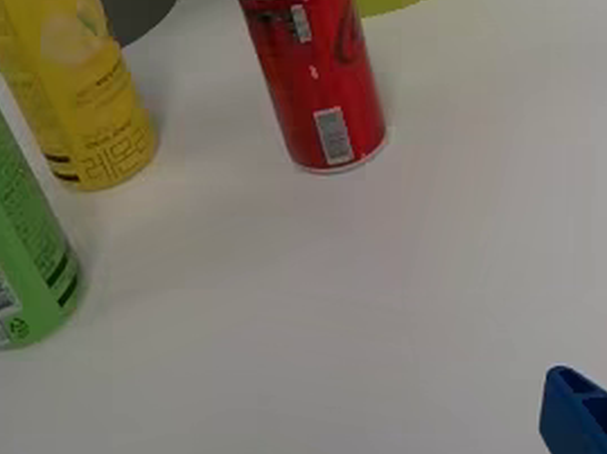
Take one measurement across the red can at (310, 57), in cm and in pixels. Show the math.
Physical size: about 4.7 cm
Edge pixels: (265, 69), (363, 44)
Apparent size = sqrt((363 - 265)^2 + (69 - 44)^2) = 101 px
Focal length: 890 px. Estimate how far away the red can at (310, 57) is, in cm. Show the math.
Distance = focal length * physical size / apparent size = 890 * 4.7 / 101 = 41.4 cm
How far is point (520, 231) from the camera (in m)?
0.38
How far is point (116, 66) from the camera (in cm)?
47.7
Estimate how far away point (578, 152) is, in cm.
40.5
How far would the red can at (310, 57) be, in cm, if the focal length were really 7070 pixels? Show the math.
Distance = focal length * physical size / apparent size = 7070 * 4.7 / 101 = 329.0 cm
